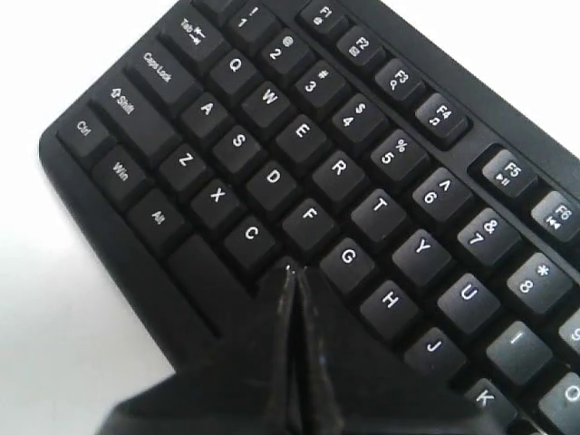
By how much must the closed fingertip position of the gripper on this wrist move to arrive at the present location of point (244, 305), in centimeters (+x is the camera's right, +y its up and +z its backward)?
(-1.7, -0.2, -3.2)

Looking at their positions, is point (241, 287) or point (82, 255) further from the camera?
point (82, 255)

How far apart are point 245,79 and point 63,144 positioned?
0.079m

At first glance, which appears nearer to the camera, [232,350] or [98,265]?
[232,350]

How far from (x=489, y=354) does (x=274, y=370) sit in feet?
0.300

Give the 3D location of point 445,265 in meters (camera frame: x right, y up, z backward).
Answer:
(0.049, -0.021, -0.141)

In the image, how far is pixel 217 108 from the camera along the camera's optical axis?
0.167 metres

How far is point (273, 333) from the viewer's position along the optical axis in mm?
81

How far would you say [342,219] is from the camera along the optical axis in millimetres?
151

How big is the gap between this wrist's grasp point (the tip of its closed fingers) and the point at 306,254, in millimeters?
34

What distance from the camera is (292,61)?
0.539ft

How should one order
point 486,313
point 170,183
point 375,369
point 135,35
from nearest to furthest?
point 375,369 < point 486,313 < point 170,183 < point 135,35

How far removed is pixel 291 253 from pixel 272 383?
90 millimetres

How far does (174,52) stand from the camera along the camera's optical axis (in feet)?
0.577

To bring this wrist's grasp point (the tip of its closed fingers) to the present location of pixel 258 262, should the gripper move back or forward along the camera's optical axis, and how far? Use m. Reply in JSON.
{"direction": "forward", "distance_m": 0.033}

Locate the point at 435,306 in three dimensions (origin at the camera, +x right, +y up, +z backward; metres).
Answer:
(0.045, -0.033, -0.140)

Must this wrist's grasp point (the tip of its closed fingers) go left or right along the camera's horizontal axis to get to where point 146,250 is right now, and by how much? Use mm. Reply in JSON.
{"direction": "left", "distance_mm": 54}

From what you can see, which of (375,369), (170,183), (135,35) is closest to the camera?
(375,369)

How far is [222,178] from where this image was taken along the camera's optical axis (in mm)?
164

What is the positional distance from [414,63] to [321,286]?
0.309 ft

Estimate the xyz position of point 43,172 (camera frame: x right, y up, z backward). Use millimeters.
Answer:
(-107, 12, -195)

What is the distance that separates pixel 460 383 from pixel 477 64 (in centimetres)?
11.8

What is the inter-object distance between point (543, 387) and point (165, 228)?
0.426ft

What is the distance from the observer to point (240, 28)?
17.2 cm

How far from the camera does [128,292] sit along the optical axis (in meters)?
0.168

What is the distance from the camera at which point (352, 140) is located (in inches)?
6.07

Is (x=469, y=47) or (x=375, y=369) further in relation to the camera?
(x=469, y=47)
